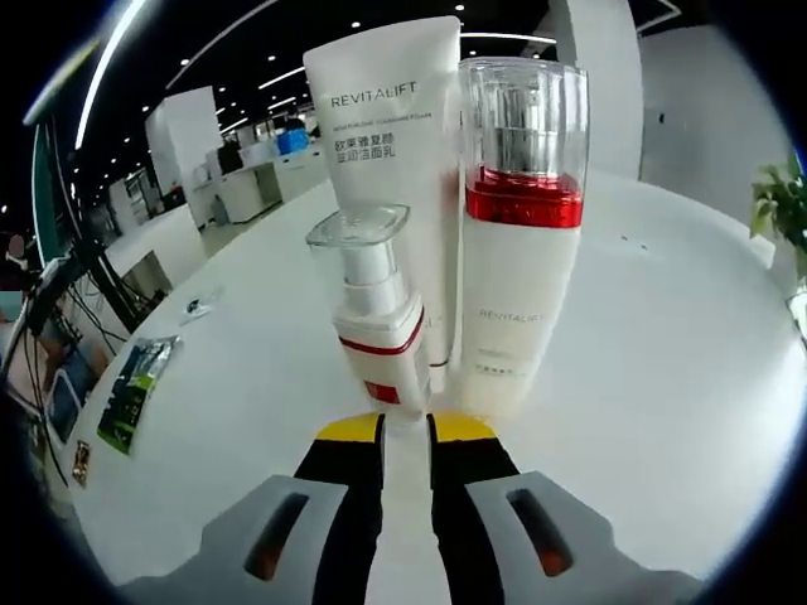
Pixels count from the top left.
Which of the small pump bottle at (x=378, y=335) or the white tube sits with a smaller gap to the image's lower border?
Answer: the small pump bottle
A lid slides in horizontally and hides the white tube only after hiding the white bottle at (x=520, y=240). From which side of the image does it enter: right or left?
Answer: right
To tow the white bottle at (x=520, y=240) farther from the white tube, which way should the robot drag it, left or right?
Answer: right
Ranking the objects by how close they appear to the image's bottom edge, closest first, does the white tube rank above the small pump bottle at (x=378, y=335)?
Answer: no
